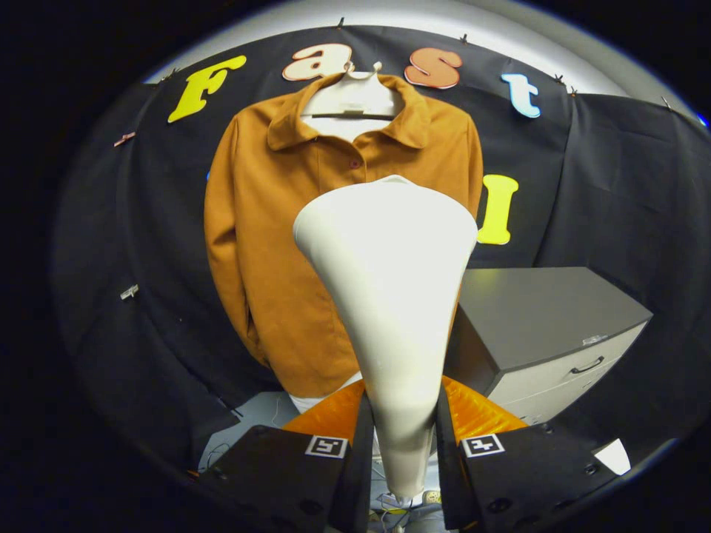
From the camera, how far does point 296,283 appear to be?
36.4 centimetres

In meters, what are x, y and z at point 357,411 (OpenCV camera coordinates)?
(-0.003, 0.078, 0.095)

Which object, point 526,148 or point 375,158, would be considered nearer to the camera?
point 375,158

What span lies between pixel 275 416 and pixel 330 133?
1.59 meters

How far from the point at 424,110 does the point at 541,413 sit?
819mm

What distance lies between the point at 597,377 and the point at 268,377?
4.815 ft

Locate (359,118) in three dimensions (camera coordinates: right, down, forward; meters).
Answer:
(-0.008, -0.247, 0.291)

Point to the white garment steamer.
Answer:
(389, 295)

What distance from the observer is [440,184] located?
324 millimetres

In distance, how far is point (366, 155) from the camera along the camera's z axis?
0.985 ft

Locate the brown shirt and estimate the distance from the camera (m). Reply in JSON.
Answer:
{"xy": [275, 244], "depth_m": 0.337}

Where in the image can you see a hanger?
(352, 111)

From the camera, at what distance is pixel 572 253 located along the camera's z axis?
30.48 inches

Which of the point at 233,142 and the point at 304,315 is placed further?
the point at 304,315

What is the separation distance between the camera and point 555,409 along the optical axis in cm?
39.5

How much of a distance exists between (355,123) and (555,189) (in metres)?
1.03

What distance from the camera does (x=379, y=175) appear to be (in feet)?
1.04

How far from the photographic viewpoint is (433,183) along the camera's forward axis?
12.74 inches

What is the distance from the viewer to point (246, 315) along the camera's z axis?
1.333 feet

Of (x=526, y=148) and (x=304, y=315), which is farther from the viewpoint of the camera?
(x=526, y=148)
